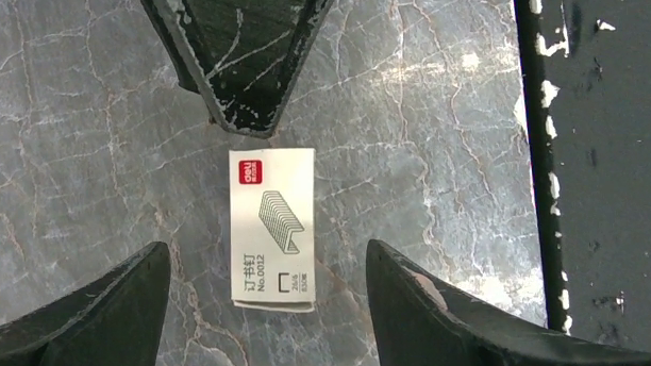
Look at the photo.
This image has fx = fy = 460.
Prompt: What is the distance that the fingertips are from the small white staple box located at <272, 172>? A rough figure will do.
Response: 3 centimeters

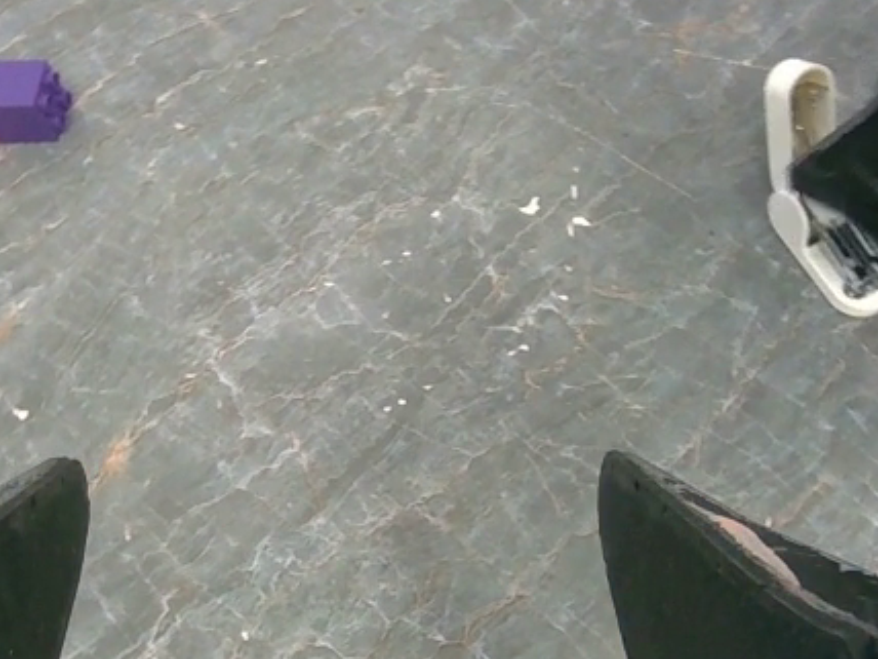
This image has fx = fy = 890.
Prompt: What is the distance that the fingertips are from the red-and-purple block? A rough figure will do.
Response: 40 centimeters

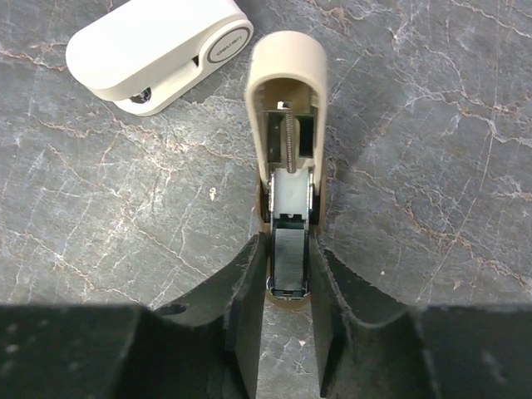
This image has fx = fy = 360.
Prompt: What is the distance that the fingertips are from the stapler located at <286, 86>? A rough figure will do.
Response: 7 centimeters

